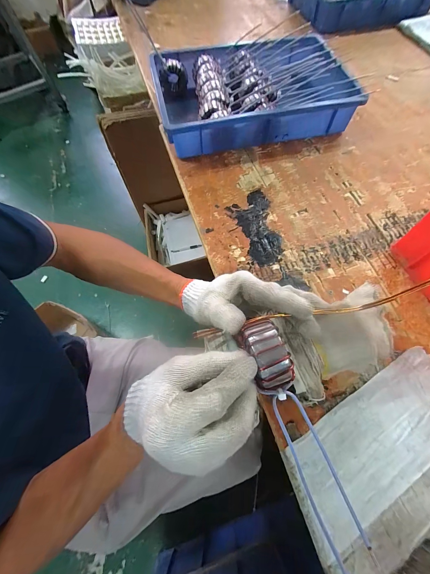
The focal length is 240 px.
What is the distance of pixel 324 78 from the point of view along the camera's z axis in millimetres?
562

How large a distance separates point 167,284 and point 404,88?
0.888 meters

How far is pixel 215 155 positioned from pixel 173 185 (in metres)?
0.458

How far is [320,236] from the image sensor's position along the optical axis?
18.05 inches

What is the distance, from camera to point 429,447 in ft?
1.018

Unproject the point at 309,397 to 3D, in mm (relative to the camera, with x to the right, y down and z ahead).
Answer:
(93, 108, 230)

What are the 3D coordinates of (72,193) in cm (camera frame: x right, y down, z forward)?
(-90.5, -59.2, 158.4)

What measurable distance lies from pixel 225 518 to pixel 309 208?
3.862 feet

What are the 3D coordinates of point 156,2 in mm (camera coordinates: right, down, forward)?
(-201, -983, 868)

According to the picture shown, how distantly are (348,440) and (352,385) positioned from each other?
0.242ft

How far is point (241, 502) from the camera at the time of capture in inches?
38.09

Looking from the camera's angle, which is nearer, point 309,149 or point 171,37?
point 309,149

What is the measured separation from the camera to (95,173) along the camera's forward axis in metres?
1.670

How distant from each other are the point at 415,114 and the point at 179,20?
0.810m

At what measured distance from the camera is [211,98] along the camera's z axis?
525 millimetres

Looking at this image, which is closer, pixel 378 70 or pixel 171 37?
pixel 378 70

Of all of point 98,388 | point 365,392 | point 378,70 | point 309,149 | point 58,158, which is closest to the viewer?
point 365,392

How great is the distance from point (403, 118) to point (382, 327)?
64.6cm

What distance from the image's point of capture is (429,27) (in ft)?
2.638

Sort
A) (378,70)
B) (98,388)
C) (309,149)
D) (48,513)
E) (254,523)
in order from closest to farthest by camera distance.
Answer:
(48,513) → (98,388) → (309,149) → (378,70) → (254,523)

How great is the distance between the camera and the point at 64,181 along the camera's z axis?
1612mm

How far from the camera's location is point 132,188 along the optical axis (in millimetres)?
982

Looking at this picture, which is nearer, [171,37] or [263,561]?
[263,561]
